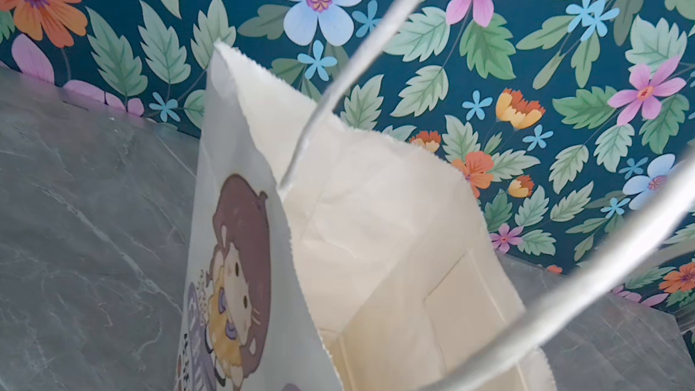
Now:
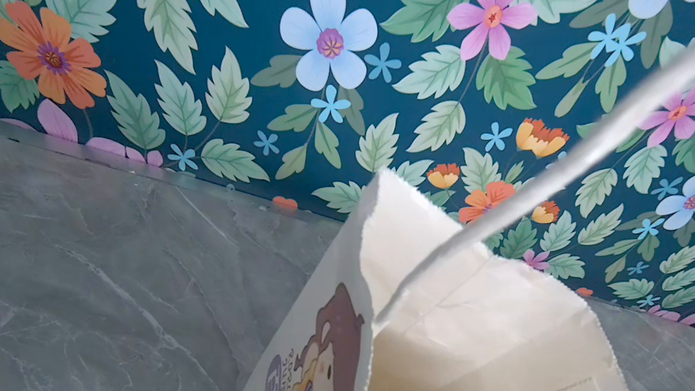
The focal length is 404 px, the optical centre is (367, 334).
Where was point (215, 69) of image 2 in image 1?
[202, 14]
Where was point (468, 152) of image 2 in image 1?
[449, 120]
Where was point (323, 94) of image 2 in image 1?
[310, 50]
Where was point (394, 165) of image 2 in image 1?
[378, 128]
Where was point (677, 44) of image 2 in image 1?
[647, 23]
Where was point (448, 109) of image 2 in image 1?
[432, 74]
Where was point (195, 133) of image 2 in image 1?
[178, 82]
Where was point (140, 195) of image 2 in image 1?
[120, 141]
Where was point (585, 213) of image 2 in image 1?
[557, 189]
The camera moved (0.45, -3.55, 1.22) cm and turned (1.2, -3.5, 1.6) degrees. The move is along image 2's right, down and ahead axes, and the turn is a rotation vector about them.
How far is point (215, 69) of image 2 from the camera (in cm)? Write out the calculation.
In image 1: (202, 14)
Lens distortion: small, but non-square pixels can throw off triangulation
Estimated depth ≈ 39.4 cm
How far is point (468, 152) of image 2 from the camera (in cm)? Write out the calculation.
In image 1: (449, 120)
Lens distortion: small, but non-square pixels can throw off triangulation
Estimated depth ≈ 46.8 cm
